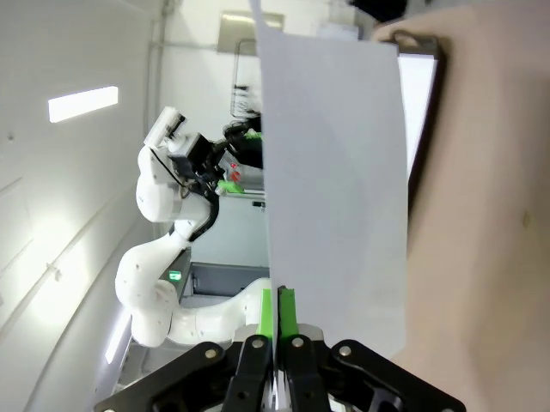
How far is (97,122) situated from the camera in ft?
8.471

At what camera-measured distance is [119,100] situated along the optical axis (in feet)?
9.552

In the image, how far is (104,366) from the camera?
282.4 centimetres

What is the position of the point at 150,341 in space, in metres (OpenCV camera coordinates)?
(-0.350, 0.358, 0.768)

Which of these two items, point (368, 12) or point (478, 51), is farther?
point (368, 12)

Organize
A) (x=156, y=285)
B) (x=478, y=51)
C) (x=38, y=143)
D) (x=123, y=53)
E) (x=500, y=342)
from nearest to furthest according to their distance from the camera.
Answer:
(x=500, y=342)
(x=478, y=51)
(x=156, y=285)
(x=38, y=143)
(x=123, y=53)

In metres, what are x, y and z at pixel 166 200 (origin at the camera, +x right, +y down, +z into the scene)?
(-0.218, -0.025, 0.590)

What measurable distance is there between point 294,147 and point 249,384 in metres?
0.106

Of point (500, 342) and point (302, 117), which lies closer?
point (302, 117)

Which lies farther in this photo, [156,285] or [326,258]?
[156,285]

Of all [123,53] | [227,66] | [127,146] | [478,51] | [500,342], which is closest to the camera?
[500,342]

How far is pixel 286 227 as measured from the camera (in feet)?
0.506

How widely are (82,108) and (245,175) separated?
96.78 inches

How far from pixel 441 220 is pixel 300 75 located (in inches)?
13.43

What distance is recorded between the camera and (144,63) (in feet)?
10.754

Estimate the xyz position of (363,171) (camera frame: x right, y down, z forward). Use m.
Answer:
(0.049, -0.023, 0.169)

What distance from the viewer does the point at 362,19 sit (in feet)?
9.723

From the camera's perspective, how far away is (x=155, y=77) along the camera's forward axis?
11.790ft

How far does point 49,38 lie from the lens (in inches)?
62.15

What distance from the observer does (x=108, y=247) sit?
3067 mm

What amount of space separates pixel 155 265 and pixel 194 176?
32.2 cm

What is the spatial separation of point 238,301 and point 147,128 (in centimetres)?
356.2

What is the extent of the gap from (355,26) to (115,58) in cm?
271.9
